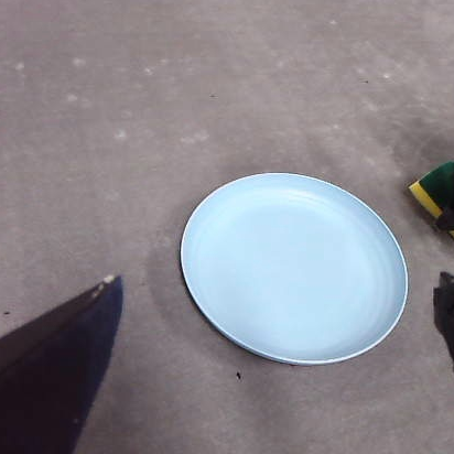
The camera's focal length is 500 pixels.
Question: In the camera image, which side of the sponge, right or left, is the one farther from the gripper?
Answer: Right.

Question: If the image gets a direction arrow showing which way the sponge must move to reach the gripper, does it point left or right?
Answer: Left.

